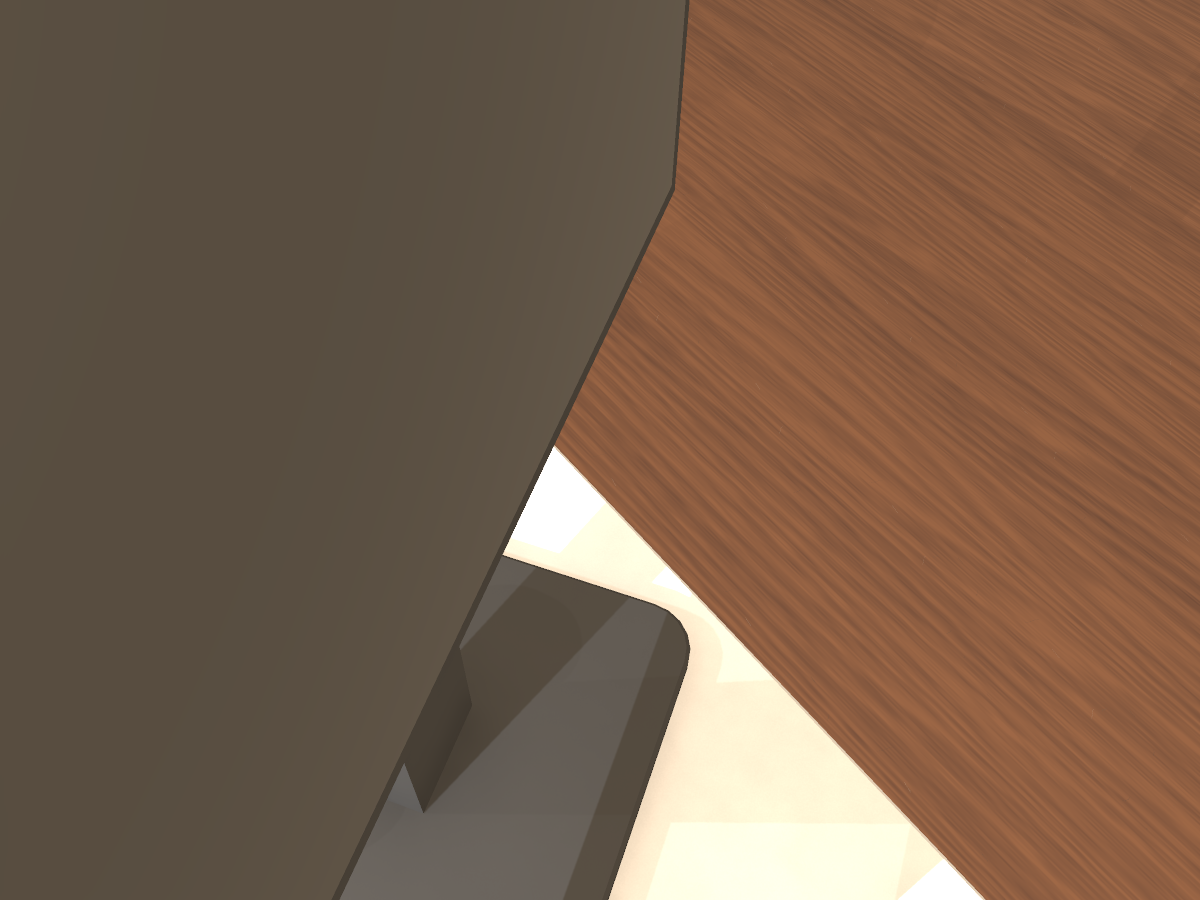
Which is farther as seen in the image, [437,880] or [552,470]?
[552,470]

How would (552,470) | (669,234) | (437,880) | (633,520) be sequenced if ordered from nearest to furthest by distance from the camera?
(437,880), (552,470), (633,520), (669,234)

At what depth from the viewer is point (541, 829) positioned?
0.510 meters

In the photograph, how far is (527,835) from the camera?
1.668ft

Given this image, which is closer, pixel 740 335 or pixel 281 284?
pixel 281 284

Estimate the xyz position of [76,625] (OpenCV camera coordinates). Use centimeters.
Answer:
(-9.3, 3.1, 20.2)

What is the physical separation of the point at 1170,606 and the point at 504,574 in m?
1.066

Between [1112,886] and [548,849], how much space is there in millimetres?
902

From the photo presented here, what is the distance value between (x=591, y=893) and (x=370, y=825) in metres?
0.130

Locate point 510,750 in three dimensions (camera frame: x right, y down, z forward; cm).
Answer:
(-4.2, 14.0, 53.1)

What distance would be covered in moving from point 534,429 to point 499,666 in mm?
146

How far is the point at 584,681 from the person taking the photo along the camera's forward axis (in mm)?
551

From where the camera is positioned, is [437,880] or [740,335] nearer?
[437,880]

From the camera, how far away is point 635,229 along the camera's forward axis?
1.778 feet

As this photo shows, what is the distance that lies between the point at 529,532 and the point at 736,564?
0.804 m

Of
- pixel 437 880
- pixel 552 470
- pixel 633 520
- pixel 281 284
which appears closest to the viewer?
pixel 281 284

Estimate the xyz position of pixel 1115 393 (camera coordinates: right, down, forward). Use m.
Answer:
(0.698, -0.076, 1.539)

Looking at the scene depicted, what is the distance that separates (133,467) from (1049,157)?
1.860 meters

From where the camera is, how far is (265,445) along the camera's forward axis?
0.250 m

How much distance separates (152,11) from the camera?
17.5 cm

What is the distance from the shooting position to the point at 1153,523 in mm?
1420

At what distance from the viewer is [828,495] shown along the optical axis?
144.1cm

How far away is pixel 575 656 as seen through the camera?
55.9 centimetres
